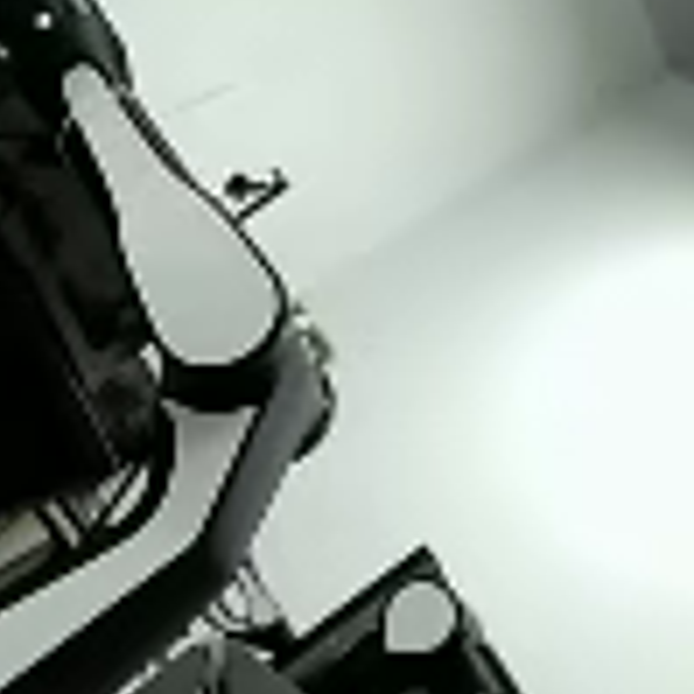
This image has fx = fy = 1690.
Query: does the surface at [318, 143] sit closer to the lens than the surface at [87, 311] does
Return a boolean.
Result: false
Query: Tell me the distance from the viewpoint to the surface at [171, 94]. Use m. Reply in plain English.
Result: It's 4.90 m away.
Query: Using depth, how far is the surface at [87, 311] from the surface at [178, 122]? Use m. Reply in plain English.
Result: Approximately 3.34 m.
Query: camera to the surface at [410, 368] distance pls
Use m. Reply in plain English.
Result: I'd say 4.98 m.
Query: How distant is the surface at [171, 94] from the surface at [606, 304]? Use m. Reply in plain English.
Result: Looks like 1.38 m.
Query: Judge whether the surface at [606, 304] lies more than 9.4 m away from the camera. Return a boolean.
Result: false
